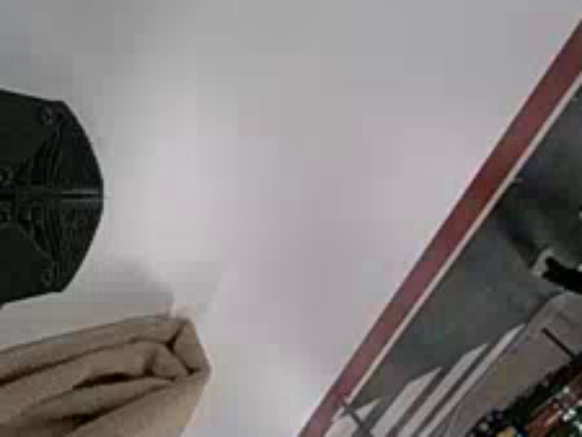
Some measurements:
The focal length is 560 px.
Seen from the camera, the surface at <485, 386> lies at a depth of 6857 millimetres.
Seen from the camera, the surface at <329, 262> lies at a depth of 443 millimetres.
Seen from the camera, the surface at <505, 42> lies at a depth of 387 millimetres.
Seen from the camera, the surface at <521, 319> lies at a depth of 5854 millimetres.
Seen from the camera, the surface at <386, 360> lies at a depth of 3863 millimetres.
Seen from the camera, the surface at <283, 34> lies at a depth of 259 millimetres.
